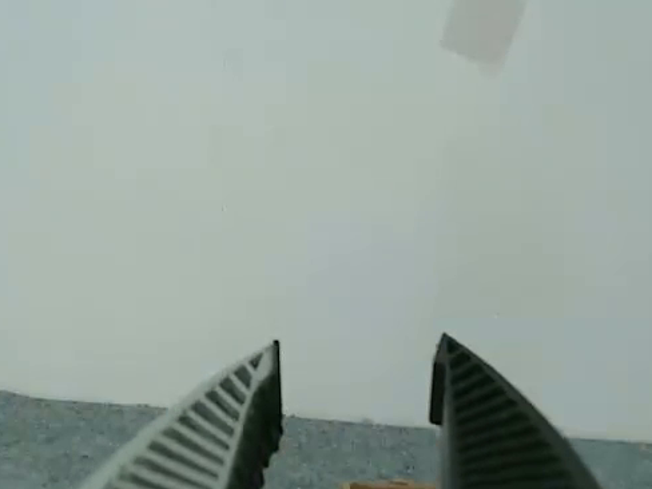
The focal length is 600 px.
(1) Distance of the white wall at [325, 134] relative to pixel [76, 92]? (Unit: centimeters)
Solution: 17.8
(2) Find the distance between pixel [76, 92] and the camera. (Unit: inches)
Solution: 16.8
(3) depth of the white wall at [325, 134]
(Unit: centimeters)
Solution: 47.0
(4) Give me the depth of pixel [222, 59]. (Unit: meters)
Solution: 0.439
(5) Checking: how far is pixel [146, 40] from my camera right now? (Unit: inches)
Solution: 16.8
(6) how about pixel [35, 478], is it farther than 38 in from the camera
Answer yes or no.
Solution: No
